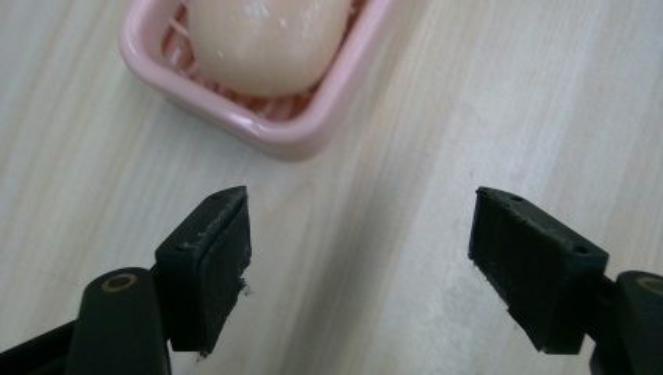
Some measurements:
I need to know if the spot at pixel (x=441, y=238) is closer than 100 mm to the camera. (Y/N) N
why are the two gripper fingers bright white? They aren't white, both gripper fingers are black.
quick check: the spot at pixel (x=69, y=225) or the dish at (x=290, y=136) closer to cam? The dish at (x=290, y=136)
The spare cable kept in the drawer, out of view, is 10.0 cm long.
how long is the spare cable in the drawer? 10.0 cm
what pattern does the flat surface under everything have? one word Woodgrain
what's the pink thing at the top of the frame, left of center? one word Dish
